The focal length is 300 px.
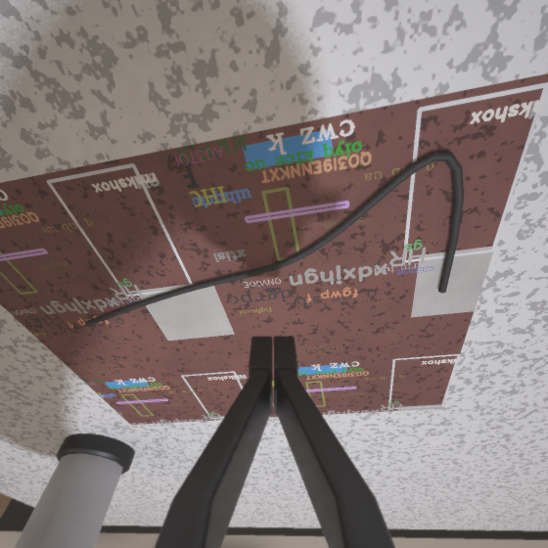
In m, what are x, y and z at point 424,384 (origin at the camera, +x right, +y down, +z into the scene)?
(0.136, 0.100, 0.271)

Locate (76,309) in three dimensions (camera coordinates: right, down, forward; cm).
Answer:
(-14.8, 2.7, 22.5)

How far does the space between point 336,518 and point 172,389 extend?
10.00 inches

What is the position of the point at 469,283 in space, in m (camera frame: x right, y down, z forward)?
(0.127, 0.006, 0.194)

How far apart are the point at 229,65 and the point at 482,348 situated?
260 mm

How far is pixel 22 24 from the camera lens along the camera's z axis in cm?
11.9

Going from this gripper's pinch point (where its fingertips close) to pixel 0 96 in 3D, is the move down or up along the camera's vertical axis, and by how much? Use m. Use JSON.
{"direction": "up", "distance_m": 0.121}

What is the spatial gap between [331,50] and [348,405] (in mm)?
291

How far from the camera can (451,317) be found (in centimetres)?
21.5

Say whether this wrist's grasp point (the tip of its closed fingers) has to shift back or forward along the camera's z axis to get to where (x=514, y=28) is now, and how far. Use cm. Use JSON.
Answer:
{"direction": "back", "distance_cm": 2.7}

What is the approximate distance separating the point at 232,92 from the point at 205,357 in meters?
0.202

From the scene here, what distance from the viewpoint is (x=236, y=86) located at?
13.0 cm

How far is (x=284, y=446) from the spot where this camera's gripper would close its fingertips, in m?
0.291

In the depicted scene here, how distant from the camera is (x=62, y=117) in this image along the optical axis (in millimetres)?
140

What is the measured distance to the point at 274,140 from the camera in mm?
143

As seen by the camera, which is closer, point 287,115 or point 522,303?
point 287,115

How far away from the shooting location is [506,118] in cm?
13.3

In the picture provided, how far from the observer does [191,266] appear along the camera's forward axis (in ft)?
0.637

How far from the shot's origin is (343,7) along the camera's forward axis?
0.367 feet

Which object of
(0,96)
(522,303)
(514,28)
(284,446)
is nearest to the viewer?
(514,28)

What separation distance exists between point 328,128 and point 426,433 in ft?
1.141

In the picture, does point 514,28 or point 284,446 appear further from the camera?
point 284,446

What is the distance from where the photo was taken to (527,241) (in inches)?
6.80

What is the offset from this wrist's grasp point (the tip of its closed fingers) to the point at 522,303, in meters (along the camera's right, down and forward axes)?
(0.170, -0.020, 0.063)

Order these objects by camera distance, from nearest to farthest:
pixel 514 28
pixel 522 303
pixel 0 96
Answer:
1. pixel 514 28
2. pixel 0 96
3. pixel 522 303

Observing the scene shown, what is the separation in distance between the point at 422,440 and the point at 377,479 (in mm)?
141
